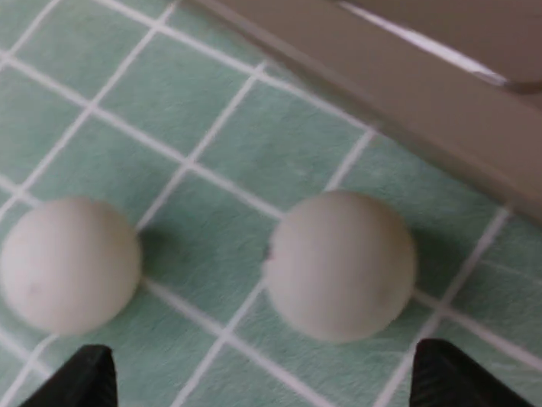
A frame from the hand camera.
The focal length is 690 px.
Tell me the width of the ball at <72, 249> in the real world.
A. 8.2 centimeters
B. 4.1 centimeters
B.

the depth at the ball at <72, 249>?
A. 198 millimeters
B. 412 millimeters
A.

